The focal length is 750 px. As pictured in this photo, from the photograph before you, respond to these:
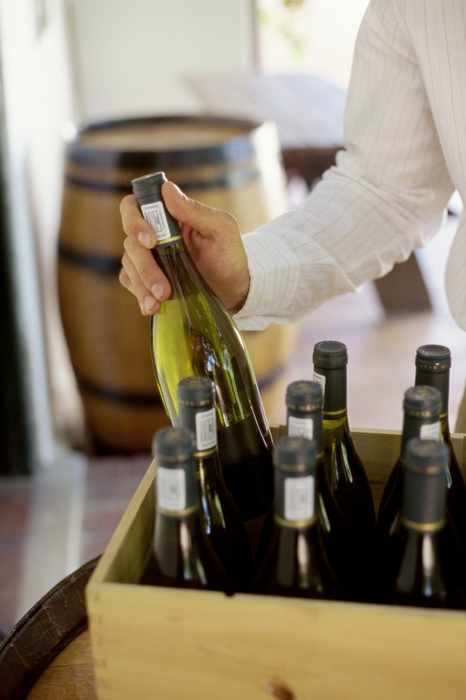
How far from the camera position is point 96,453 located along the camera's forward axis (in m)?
2.36

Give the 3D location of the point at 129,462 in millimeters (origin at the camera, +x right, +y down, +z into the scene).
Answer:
(-321, 349, 2330)

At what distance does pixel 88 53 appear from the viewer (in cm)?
448

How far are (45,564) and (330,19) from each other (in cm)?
407

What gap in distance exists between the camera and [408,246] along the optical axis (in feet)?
3.41

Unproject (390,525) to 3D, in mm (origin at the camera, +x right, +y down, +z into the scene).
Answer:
(141, 158, 675)

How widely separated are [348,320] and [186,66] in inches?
90.1

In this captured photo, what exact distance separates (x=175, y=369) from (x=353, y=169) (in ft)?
1.28

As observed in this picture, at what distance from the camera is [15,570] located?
6.25 feet

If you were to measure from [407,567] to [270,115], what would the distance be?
235 cm

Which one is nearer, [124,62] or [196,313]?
[196,313]

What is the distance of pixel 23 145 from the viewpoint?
7.26 feet

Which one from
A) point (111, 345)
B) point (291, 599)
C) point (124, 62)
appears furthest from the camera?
point (124, 62)

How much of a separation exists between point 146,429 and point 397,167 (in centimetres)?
134

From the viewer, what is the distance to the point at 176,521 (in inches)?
22.9

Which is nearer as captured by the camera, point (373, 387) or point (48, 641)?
point (48, 641)

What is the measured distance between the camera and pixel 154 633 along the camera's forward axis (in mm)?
532

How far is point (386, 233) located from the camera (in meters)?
1.01

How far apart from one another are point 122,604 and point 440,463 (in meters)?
0.24

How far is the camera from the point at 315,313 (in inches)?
127

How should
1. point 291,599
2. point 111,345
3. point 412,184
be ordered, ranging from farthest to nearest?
point 111,345
point 412,184
point 291,599

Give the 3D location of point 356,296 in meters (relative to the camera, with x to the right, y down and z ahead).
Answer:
(0.57, -0.25, 3.47)

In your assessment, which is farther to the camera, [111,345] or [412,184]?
[111,345]
